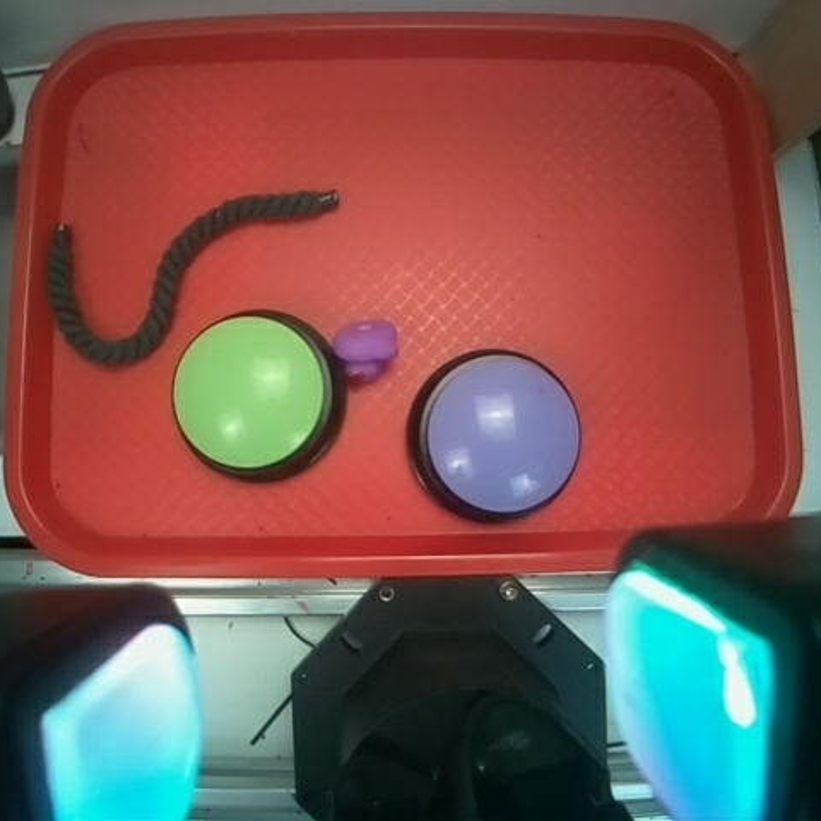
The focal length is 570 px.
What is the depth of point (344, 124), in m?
0.307
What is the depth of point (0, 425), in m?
0.292
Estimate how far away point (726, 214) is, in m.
0.314
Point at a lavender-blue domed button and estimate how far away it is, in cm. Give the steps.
Location: (495, 431)
Edge pixels: (498, 353), (498, 520)
Size in the image = 520 - 353 = 167 px
Physical size: about 8.2 cm
Depth = focal length * physical size / size in the image = 570 * 8.2 / 167 = 28.0 cm
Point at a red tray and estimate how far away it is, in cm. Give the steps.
Location: (568, 170)
Edge pixels: (12, 297), (787, 297)
Size in the image = 787 - 12 = 775 px
Physical size: about 41.4 cm
Depth = focal length * physical size / size in the image = 570 * 41.4 / 775 = 30.4 cm
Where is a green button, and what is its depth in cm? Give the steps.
Location: (247, 394)
Edge pixels: (191, 446), (305, 340)
Size in the image = sqrt((305 - 191)^2 + (446 - 340)^2) = 156 px
Physical size: about 7.3 cm
Depth = focal length * physical size / size in the image = 570 * 7.3 / 156 = 26.7 cm
